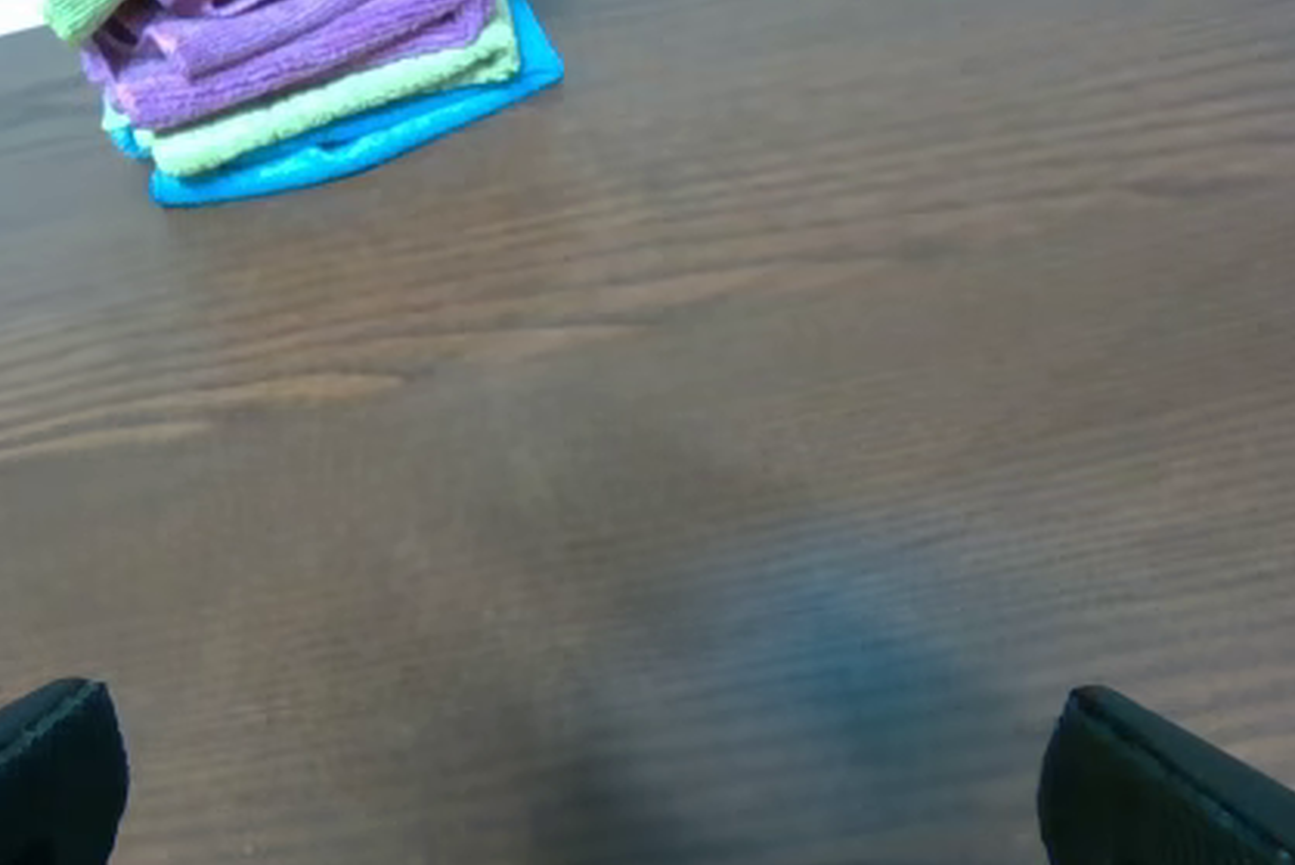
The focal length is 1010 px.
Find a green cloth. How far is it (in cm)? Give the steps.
Pixel: (196, 147)
Endpoints: (165, 172), (512, 23)
Apparent span = sqrt((512 - 165)**2 + (172 - 23)**2) = 378 px
Real span ~ 14.6 cm
Depth = focal length * real span / apparent span = 1010 * 14.6 / 378 = 39.0 cm
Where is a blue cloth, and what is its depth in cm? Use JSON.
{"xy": [382, 131], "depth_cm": 40.1}
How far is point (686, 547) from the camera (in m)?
0.26
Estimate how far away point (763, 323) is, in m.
0.31
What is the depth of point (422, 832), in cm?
22.1
